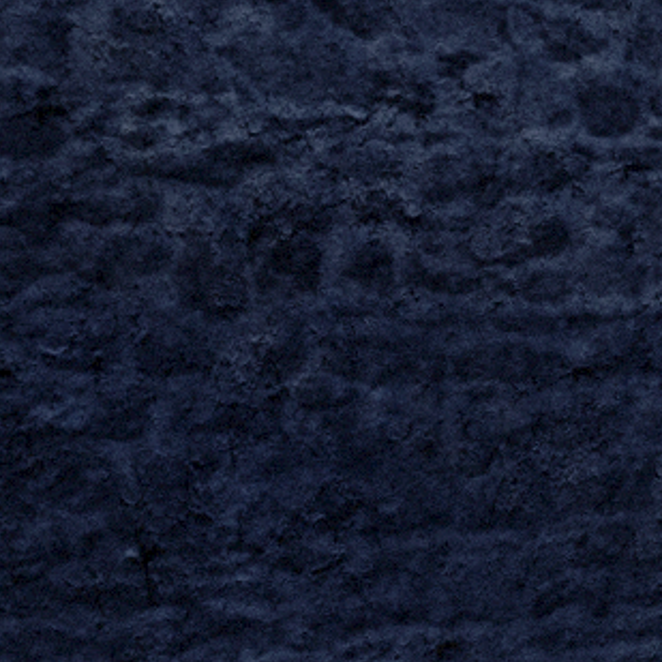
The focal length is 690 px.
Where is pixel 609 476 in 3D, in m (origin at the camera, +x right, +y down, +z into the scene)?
(1.01, 0.53, 2.53)

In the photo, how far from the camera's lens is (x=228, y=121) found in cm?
201

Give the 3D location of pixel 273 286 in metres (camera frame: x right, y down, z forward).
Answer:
(-0.18, -0.14, 2.11)

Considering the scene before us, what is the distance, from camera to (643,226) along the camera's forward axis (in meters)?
2.44

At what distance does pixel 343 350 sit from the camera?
220 cm

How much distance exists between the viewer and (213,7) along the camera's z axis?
196cm

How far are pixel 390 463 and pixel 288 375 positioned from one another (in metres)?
0.47

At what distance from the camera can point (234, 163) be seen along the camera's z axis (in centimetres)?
203

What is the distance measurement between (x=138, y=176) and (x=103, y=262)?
0.27 meters

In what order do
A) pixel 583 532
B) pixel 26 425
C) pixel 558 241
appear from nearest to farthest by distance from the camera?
1. pixel 26 425
2. pixel 558 241
3. pixel 583 532

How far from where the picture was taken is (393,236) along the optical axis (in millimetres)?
2195

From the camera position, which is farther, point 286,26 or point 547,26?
point 547,26

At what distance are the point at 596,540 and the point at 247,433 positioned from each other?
54.0 inches

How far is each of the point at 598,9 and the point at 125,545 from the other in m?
2.31

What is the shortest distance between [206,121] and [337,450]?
110 centimetres

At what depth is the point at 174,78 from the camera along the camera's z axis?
1.95 metres

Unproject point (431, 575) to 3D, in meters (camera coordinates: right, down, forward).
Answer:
(0.34, 0.84, 2.38)

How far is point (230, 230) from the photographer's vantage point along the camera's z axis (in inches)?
81.0

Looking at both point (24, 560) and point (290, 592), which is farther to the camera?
point (290, 592)

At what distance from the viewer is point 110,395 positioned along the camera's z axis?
2024mm

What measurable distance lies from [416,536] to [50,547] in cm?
116

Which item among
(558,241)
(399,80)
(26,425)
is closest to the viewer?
(26,425)

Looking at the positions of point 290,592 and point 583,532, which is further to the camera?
point 583,532
